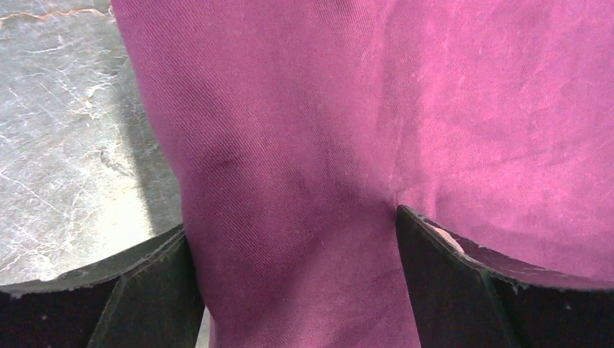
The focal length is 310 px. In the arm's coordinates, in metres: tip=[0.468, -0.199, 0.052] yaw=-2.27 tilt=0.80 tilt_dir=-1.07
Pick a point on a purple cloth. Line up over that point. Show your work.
Purple cloth: at (337, 109)
Spot straight below the gripper: (307, 214)
Error right in the image ≈ 0.008 m
Error up in the image ≈ 0.048 m
Image right, in the arm's axes = (cos(yaw), sin(yaw)) = (cos(-2.27), sin(-2.27)) = (-0.644, -0.765)
Image up, in the arm's axes = (-sin(yaw), cos(yaw)) = (0.765, -0.644)
Move = error right · image right + error up · image up = 0.008 · (-0.644, -0.765) + 0.048 · (0.765, -0.644) = (0.032, -0.037) m
New position = tip + move = (0.468, -0.199) + (0.032, -0.037) = (0.500, -0.236) m
Length of the move = √(0.032² + (-0.037)²) = 0.049 m
Lined up to begin with (within 0.02 m)? 0.049 ≥ 0.02, so no
